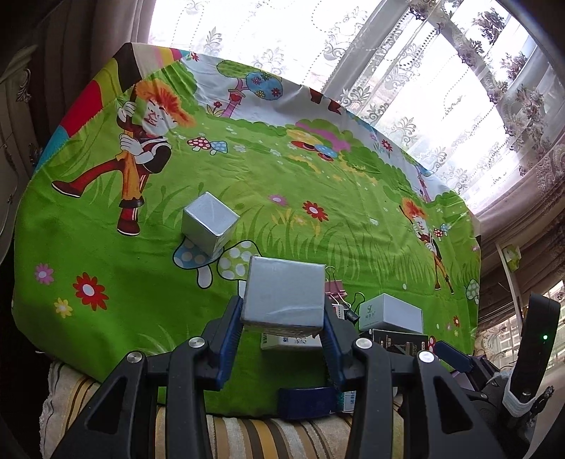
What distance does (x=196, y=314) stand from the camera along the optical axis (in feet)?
0.568

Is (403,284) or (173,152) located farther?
(403,284)

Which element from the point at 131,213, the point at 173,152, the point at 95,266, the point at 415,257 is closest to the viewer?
the point at 95,266

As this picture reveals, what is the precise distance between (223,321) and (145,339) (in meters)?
0.110

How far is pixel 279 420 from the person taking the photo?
0.480 feet

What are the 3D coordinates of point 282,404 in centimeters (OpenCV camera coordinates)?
(0.4, 13.6, 14.9)

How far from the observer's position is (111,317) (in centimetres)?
13.5

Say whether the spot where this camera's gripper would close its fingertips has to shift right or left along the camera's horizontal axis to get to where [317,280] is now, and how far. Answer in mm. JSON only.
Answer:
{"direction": "right", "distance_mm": 21}

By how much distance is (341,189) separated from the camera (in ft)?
1.207

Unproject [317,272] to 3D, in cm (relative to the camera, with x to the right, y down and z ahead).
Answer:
(2.1, 1.6, 11.7)

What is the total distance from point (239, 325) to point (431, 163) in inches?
34.23

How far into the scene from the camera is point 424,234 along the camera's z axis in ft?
1.436

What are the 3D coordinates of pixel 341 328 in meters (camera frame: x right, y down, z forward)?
(0.028, 0.037, 0.088)

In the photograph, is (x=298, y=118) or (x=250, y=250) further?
(x=298, y=118)

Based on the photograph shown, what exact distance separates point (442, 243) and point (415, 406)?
579 mm

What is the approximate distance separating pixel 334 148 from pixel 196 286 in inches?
16.56

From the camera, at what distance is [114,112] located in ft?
0.584

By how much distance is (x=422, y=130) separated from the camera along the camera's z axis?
0.540 m

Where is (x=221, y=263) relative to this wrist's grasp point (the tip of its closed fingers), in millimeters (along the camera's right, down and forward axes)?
(-56, -16, 78)

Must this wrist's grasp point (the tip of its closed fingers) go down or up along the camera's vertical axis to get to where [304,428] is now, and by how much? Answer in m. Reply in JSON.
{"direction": "down", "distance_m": 0.119}

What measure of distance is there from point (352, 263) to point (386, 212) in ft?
0.630

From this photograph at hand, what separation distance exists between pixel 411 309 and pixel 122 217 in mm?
350

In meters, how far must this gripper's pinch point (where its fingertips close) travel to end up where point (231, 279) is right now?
0.086

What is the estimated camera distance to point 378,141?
0.531 m

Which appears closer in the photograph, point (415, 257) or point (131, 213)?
point (131, 213)

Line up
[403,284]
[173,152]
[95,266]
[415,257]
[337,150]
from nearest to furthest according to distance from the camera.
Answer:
[95,266], [173,152], [403,284], [415,257], [337,150]

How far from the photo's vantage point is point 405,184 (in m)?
0.520
